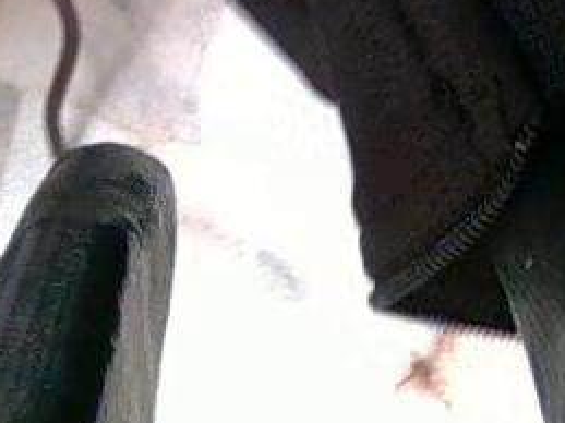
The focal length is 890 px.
is the surface at (59,134) behind the surface at (304,155) depth-wise
Answer yes or no.

yes

How far away from the viewer does the surface at (247,321) sit? Tell me briefly.

Somewhere near 87.8 centimetres.

From the camera, how far is the surface at (367,203)? Tell me briefly.

The camera is 8.3 centimetres from the surface at (367,203).

Say the depth of the surface at (553,280). Tell me briefly.

It's 7.8 centimetres away.

